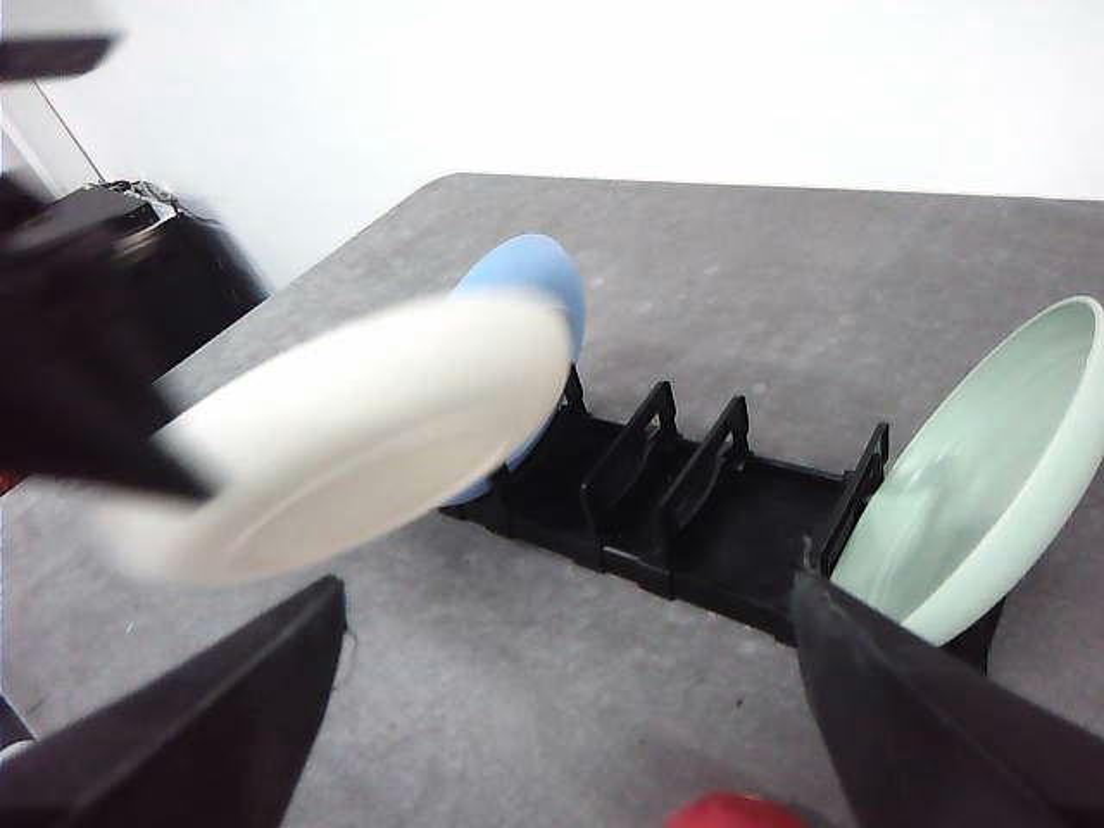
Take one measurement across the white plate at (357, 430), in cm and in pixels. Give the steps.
Actual span: about 9.2 cm
Edge pixels: (296, 346), (381, 534)
Apparent span = sqrt((381 - 296)^2 + (534 - 346)^2) = 206 px
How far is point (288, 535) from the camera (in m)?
0.319
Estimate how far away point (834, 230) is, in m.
0.722
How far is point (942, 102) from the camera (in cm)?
66.7
